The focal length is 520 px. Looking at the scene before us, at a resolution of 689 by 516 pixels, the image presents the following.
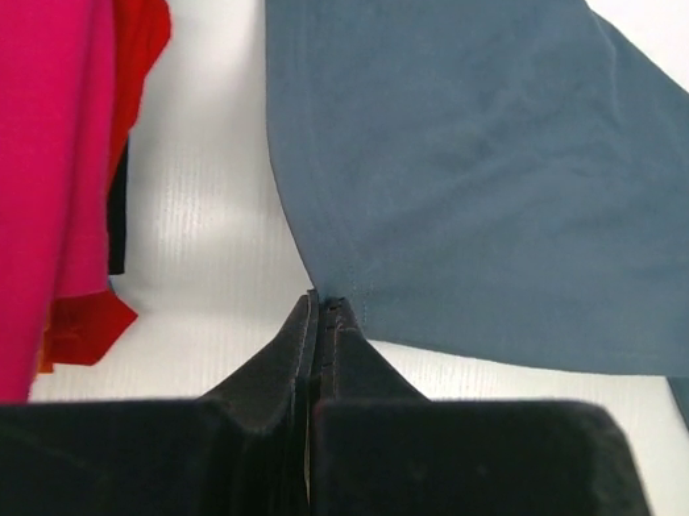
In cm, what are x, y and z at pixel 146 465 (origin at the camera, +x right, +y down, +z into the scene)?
(-1.2, 1.3, 3.2)

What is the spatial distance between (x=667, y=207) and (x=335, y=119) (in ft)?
0.747

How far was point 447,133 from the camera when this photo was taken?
0.284m

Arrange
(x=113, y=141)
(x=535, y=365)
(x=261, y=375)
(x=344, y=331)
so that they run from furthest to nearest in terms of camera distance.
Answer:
(x=535, y=365) > (x=113, y=141) > (x=344, y=331) > (x=261, y=375)

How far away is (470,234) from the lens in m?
0.288

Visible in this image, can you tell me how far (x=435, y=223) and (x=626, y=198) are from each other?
13.7 cm

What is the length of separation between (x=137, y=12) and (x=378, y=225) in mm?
146

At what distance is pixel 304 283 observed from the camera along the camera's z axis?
0.956 feet

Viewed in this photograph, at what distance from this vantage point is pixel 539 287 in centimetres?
30.4

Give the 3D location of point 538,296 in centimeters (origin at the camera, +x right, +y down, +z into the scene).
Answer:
(11.5, 2.3, 30.5)

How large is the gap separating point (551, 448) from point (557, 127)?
0.313m

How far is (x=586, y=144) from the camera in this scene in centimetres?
31.4

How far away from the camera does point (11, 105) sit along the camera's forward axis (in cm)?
16.1

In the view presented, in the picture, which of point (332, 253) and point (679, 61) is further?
point (679, 61)

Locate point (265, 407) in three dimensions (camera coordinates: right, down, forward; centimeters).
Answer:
(-1.1, 2.1, 7.3)

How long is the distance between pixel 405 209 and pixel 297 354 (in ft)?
0.607

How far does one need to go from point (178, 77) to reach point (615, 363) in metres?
0.312

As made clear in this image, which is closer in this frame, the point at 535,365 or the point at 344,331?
the point at 344,331

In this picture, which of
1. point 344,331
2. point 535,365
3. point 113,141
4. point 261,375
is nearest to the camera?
point 261,375

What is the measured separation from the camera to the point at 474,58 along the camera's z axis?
29.4 centimetres

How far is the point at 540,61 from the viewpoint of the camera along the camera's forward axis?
304 mm

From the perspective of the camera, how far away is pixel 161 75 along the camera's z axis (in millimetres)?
270

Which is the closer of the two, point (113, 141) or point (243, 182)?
point (113, 141)
